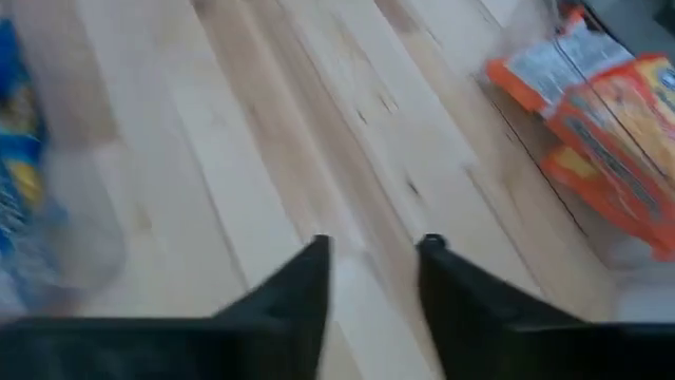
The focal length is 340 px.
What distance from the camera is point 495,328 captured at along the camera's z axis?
0.200 feet

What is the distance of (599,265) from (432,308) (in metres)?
0.273

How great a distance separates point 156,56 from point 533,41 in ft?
1.271

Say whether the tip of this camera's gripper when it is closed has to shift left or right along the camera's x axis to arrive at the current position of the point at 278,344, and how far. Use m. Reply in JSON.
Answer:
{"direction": "left", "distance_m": 0.020}

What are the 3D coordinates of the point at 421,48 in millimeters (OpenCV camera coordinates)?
(80, -147, 345)

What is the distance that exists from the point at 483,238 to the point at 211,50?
0.915 ft

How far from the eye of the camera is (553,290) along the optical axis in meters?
0.268

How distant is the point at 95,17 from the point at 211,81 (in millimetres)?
116

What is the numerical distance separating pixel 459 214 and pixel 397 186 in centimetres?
5.6

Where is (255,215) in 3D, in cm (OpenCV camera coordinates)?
(-6.2, 1.6, 24.8)

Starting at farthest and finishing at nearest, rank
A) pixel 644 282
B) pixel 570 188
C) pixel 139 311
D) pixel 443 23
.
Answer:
pixel 443 23 > pixel 570 188 > pixel 644 282 > pixel 139 311

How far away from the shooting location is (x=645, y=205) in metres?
0.254

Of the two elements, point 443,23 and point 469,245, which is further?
point 443,23

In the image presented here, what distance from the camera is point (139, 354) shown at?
0.036 meters

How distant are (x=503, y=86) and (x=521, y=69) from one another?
0.069 ft

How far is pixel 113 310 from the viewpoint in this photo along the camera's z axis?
0.209 meters

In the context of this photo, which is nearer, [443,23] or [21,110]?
[21,110]

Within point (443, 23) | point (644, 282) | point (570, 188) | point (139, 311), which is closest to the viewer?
point (139, 311)

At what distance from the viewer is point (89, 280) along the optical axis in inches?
8.37

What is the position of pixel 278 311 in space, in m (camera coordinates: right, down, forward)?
(-0.011, 0.021, 0.060)

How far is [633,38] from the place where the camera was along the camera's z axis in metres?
0.378

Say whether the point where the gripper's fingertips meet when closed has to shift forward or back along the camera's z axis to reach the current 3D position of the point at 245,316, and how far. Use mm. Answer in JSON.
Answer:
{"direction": "back", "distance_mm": 51}

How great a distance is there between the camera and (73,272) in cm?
21.3

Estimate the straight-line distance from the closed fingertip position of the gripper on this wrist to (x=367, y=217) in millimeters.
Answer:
154

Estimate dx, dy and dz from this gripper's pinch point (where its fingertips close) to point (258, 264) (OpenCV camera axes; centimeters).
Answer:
(-6.7, 2.9, 12.6)

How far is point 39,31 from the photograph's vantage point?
0.275 m

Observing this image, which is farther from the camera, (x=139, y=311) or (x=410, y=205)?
(x=410, y=205)
